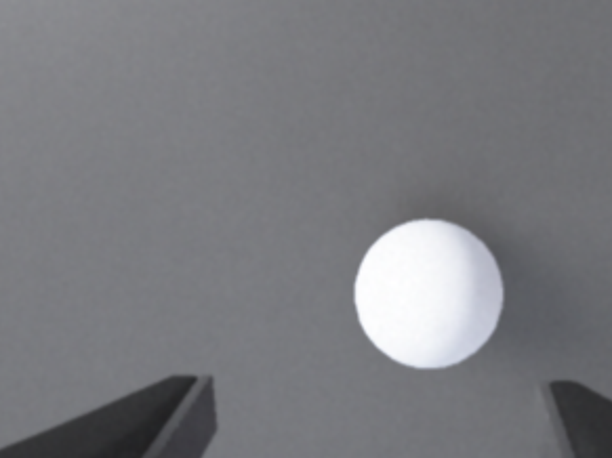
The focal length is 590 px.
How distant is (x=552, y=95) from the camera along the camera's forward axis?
209 mm

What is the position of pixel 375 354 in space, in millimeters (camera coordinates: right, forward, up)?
(32, 260, -55)

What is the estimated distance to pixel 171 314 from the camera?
0.275 metres

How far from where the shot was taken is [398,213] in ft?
0.780

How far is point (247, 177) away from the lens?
0.247 meters

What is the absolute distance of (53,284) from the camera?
0.283 m

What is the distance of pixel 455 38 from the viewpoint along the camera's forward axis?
0.693 feet

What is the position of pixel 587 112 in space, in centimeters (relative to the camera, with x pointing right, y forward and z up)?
(10.8, 20.8, 4.5)

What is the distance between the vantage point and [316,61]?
0.742 ft

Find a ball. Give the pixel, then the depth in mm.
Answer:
(430,293), 190 mm

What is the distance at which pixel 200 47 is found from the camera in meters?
0.235
